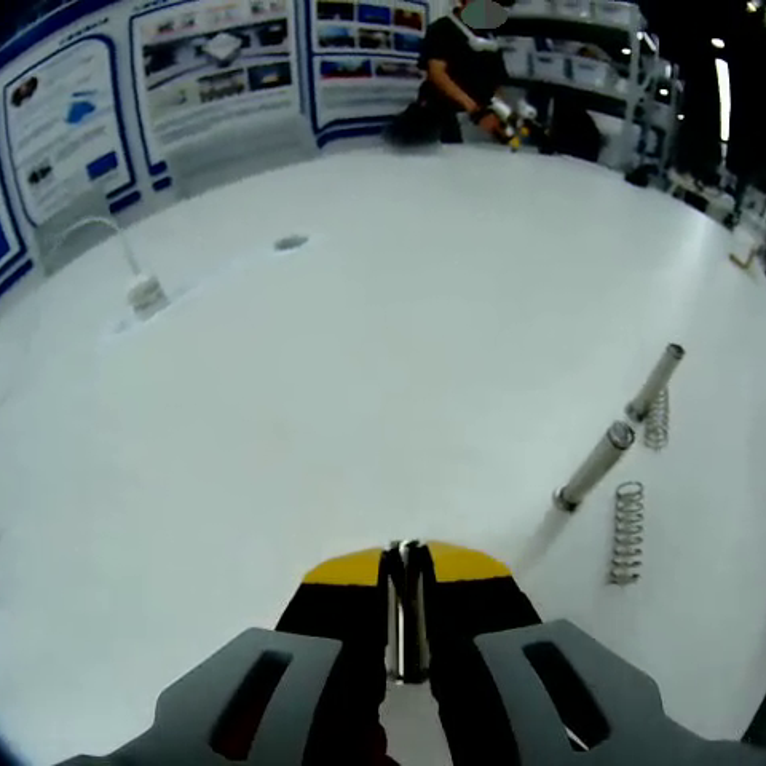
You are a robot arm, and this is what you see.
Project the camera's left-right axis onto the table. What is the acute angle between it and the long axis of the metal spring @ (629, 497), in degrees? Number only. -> 67
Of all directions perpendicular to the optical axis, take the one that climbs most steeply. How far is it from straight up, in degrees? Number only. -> 47
